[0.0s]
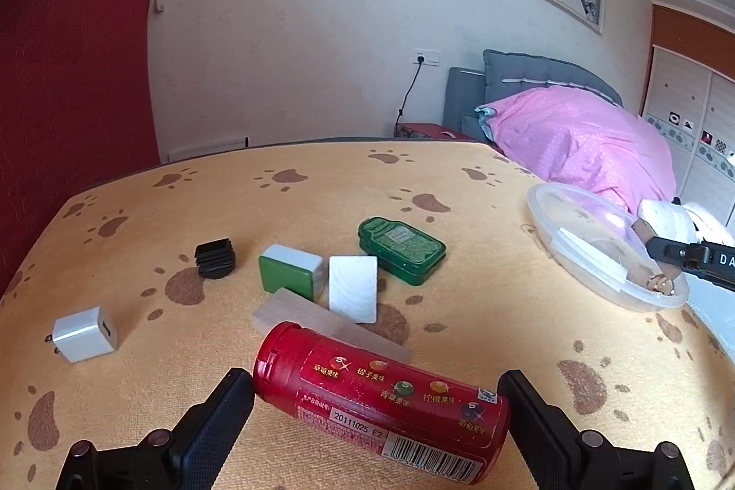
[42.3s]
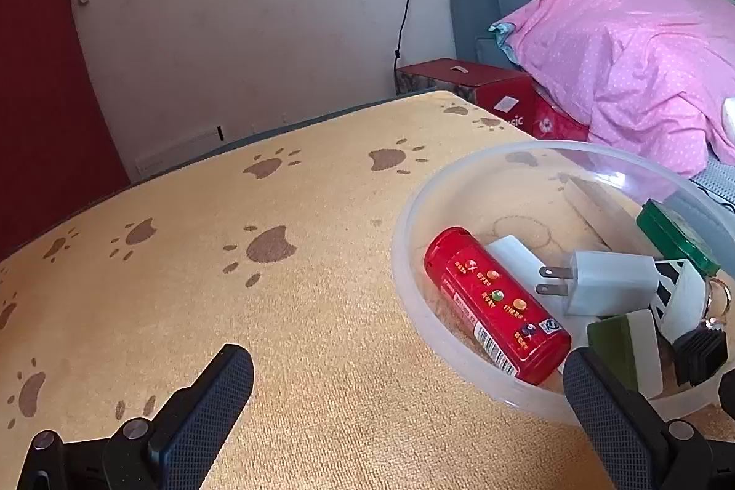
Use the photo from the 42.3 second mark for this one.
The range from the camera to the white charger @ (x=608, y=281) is 0.154 metres.
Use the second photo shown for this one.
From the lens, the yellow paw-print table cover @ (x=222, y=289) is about 0.238 metres away.
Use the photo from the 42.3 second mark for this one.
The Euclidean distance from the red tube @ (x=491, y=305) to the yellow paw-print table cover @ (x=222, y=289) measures 0.181 metres.
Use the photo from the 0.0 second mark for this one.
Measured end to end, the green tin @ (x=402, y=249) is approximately 0.068 metres.
